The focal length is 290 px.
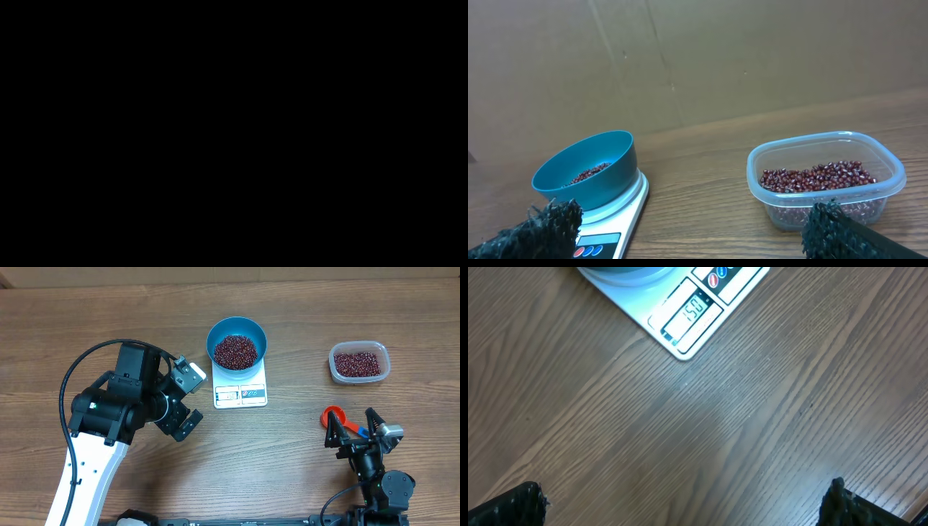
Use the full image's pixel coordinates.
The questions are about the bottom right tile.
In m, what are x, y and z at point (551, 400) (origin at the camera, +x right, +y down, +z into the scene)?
(-0.172, 0.005, 0.336)

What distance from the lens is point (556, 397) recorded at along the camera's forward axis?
0.336 m

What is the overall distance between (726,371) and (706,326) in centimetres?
5.5

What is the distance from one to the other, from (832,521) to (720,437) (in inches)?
9.57

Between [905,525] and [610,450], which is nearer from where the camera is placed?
[905,525]

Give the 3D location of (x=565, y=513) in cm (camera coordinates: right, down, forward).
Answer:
(-15.3, 13.4, 33.0)

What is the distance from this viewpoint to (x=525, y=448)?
333 millimetres

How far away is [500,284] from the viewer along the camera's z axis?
343 mm

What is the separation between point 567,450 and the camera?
13.11 inches

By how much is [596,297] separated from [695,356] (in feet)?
0.449

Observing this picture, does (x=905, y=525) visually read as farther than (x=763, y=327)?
No

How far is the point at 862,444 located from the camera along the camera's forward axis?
332mm

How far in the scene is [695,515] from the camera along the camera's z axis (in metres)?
0.330

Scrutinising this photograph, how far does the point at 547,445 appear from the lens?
334mm

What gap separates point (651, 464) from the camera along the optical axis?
1.090 feet

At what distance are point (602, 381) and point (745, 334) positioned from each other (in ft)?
0.569
